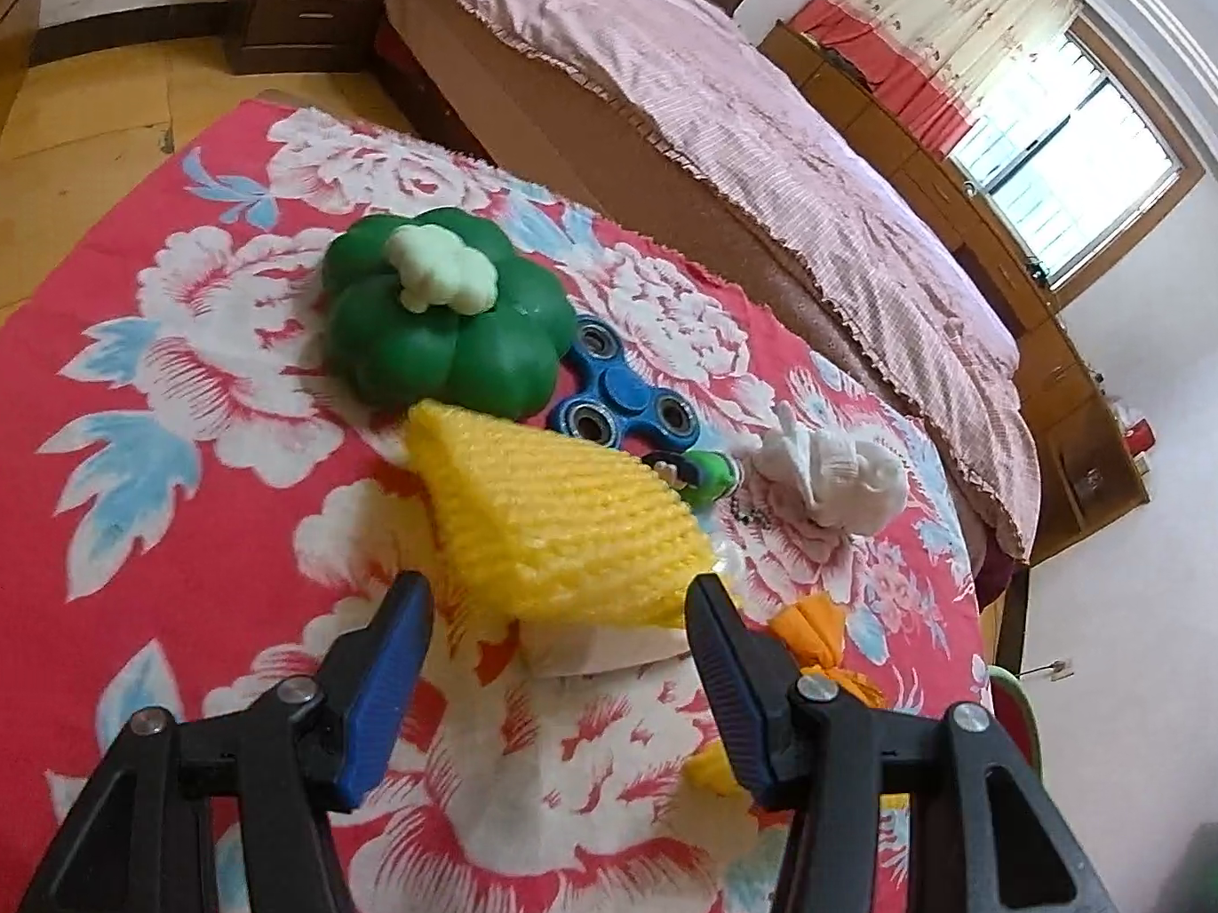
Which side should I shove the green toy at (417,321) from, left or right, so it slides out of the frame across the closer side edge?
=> right
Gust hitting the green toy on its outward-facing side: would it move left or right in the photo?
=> right
